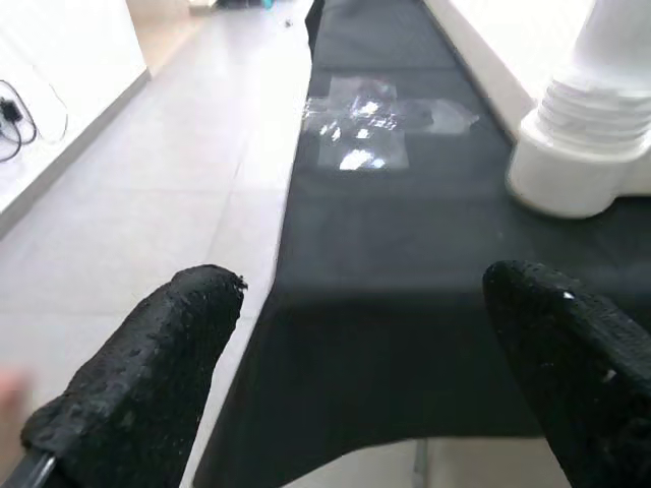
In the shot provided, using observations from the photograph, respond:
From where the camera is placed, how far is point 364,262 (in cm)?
21.3

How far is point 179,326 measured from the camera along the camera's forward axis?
7.2 cm

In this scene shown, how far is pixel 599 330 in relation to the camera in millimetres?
66

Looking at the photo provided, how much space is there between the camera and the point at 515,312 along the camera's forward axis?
8.7cm

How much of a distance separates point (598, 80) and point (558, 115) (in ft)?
0.069

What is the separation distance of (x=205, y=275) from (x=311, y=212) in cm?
15.4

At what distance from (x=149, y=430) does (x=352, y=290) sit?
14.6cm

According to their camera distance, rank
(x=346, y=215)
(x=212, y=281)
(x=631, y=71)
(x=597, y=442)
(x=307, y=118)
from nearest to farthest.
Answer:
(x=597, y=442)
(x=212, y=281)
(x=631, y=71)
(x=346, y=215)
(x=307, y=118)

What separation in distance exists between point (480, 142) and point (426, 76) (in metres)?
0.120

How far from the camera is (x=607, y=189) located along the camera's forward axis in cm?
20.9

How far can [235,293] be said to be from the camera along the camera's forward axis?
10.0 centimetres

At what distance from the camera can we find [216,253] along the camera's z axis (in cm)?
120.1

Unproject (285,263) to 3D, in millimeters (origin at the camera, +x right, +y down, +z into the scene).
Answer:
(-24, 9, 213)

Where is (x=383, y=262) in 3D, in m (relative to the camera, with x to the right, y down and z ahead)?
(0.026, 0.008, 0.212)

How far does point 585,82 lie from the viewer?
0.631 ft

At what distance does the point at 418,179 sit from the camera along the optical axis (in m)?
0.262

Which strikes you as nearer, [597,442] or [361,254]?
[597,442]

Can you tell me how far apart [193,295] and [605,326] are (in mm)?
72

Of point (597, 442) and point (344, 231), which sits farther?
point (344, 231)

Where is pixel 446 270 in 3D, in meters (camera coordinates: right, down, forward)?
(0.056, 0.012, 0.206)

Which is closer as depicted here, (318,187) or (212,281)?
(212,281)

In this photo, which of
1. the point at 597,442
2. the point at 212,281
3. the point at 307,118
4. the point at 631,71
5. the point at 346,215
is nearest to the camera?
the point at 597,442

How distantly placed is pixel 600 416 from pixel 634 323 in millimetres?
16
